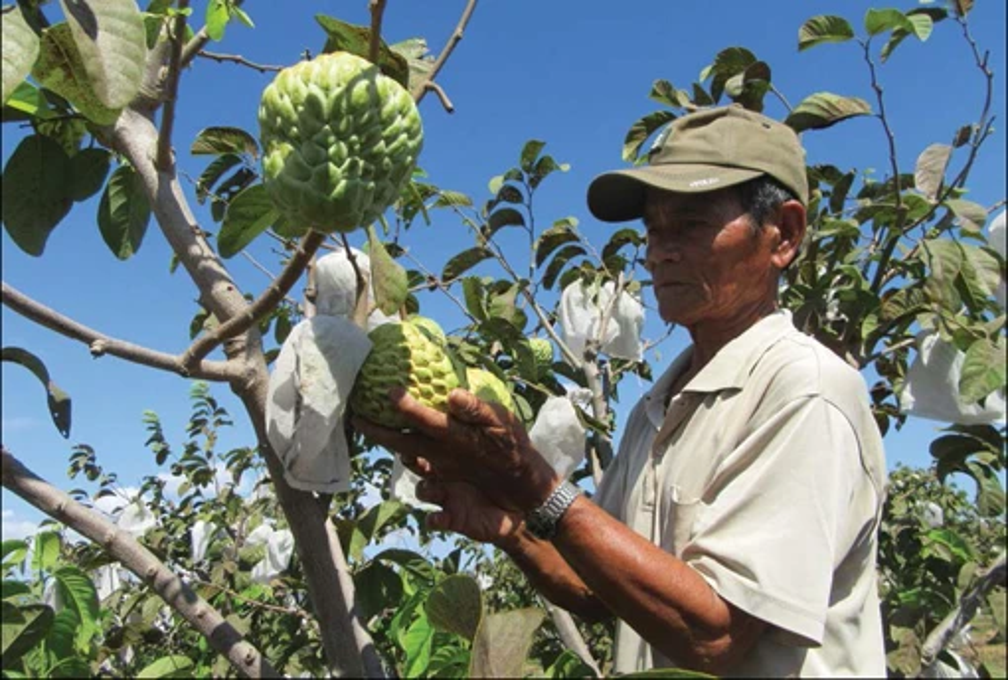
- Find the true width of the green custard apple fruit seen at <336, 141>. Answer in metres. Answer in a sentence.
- The breadth of the green custard apple fruit seen at <336, 141> is about 0.12 m.
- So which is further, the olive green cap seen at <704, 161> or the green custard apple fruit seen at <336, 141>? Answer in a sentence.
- As for the olive green cap seen at <704, 161> and the green custard apple fruit seen at <336, 141>, the farther away is the olive green cap.
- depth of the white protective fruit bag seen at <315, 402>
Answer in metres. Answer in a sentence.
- The z-distance from the camera to the white protective fruit bag seen at <315, 402> is 1.17 m.
